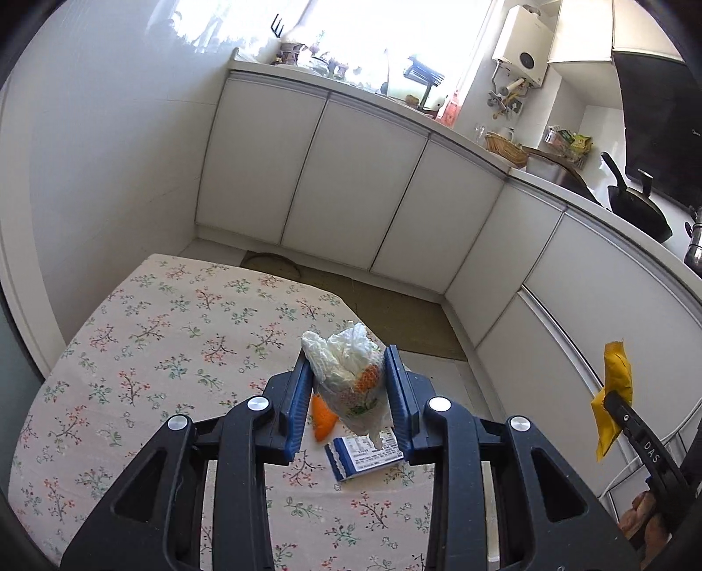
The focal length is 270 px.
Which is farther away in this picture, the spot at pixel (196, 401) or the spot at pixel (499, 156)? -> The spot at pixel (499, 156)
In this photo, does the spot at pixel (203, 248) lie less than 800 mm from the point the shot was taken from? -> No
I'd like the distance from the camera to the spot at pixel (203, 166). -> 874 mm
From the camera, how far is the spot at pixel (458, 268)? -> 1202 mm
